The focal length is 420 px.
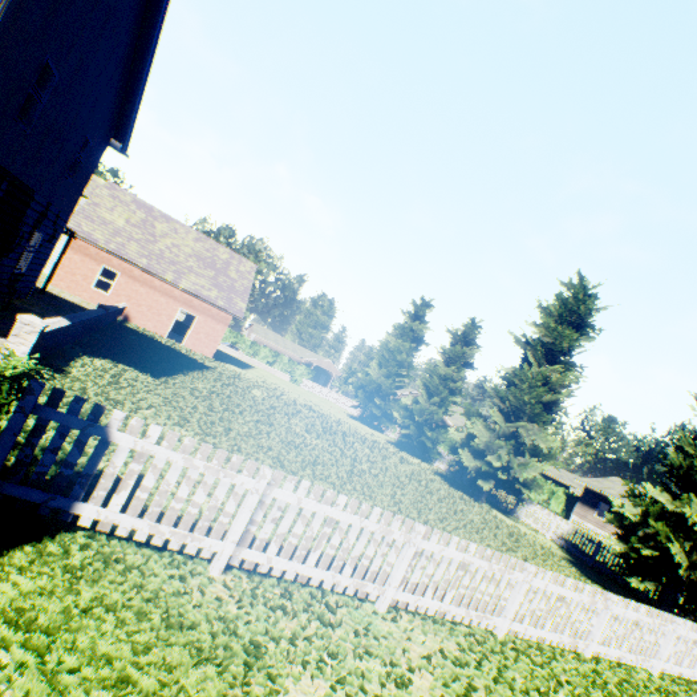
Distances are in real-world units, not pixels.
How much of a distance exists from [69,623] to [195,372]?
16011 millimetres

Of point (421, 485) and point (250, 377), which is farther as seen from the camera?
point (250, 377)

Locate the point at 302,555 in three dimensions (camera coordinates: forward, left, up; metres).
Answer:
(5.29, 0.59, -2.66)

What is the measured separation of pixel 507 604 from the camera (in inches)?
267

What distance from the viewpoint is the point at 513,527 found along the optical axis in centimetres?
1948

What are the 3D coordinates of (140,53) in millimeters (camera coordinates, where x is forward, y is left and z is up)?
(14710, 6970, 9785)

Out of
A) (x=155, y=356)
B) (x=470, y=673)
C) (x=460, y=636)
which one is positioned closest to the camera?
(x=470, y=673)

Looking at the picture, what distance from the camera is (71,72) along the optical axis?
36.1 ft

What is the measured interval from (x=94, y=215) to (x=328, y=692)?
30.0 metres

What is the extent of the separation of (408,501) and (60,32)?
15070mm

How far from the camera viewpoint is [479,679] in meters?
5.24

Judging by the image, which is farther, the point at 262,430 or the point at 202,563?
the point at 262,430

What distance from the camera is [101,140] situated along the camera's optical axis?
1582 cm

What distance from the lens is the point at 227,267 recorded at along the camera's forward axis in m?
31.8

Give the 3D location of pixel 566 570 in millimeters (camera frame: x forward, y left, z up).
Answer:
(15197, -7982, -8178)

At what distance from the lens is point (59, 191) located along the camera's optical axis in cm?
1418

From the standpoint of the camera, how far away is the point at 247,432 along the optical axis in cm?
1247

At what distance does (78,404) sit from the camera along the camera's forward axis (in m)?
4.18

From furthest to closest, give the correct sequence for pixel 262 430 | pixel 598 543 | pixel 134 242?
pixel 134 242 → pixel 598 543 → pixel 262 430

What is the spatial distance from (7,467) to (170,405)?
20.1 feet

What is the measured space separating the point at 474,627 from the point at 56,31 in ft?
46.6

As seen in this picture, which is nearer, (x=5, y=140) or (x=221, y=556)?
(x=221, y=556)

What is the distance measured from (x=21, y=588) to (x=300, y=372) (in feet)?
243
